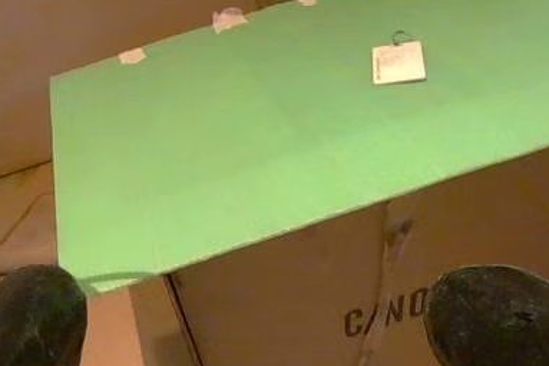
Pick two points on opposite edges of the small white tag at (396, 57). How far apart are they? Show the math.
Real size: about 5.2 cm
Endpoints: (372, 59), (423, 55)
Apparent size = sqrt((423 - 372)^2 + (59 - 55)^2) = 51 px
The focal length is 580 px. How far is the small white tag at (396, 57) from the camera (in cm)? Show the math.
Depth = focal length * real size / apparent size = 580 * 5.2 / 51 = 59.1 cm
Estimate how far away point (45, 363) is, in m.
0.080
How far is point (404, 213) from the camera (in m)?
0.577
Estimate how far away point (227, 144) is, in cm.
57.2
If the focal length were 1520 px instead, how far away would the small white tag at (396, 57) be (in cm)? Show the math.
Depth = focal length * real size / apparent size = 1520 * 5.2 / 51 = 155.0 cm
